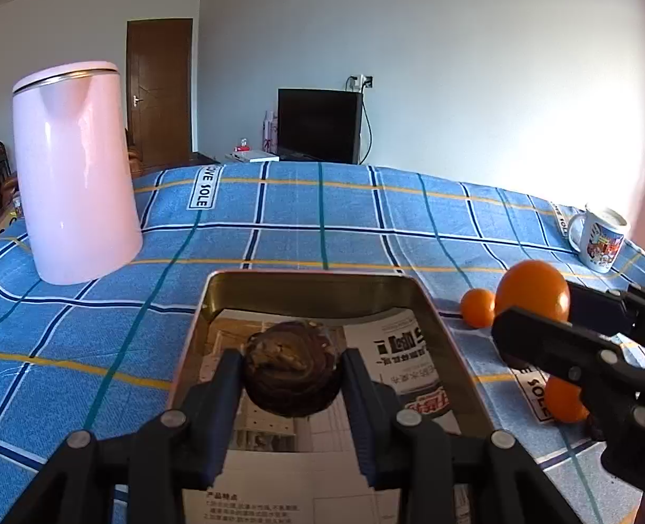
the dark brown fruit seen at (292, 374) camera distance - 10.2 cm
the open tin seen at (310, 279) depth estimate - 23.1 cm
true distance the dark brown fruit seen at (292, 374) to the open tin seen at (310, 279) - 13.1 cm
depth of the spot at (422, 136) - 146.1 cm
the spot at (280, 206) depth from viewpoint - 40.5 cm
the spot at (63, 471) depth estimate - 4.3 cm
